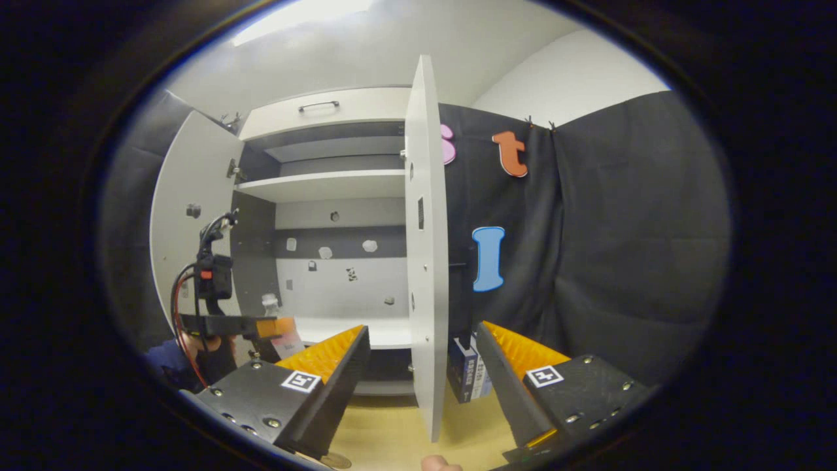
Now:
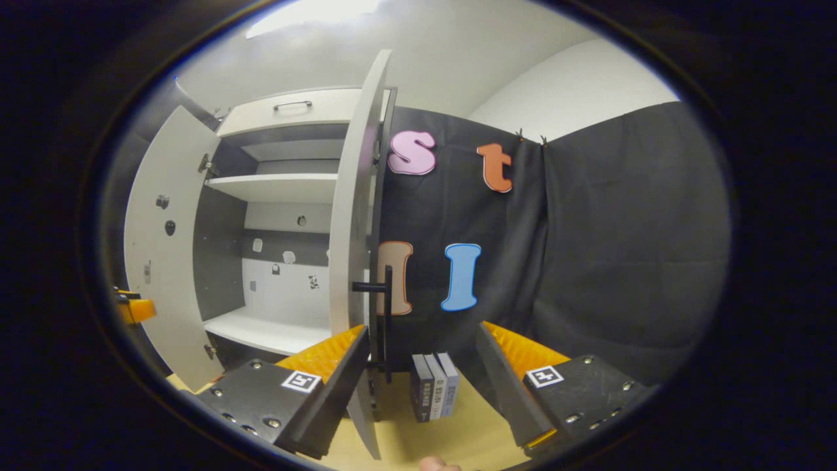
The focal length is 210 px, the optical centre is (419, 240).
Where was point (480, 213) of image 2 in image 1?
[501, 197]
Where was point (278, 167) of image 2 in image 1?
[303, 167]
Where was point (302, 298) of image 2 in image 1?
[341, 291]
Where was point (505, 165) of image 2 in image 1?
[519, 151]
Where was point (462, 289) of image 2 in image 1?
[490, 270]
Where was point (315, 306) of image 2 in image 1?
[355, 298]
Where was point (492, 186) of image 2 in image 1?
[509, 171]
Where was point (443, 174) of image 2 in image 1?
[463, 163]
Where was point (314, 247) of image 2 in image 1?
[350, 241]
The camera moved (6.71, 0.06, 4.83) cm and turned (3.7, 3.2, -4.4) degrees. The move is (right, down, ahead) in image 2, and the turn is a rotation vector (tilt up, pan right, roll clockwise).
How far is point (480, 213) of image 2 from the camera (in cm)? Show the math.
In image 1: (501, 197)
Lens distortion: too large to triangulate
Depth ≈ 78.8 cm
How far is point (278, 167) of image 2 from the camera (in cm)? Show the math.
In image 1: (303, 167)
Lens distortion: too large to triangulate
Depth ≈ 57.9 cm
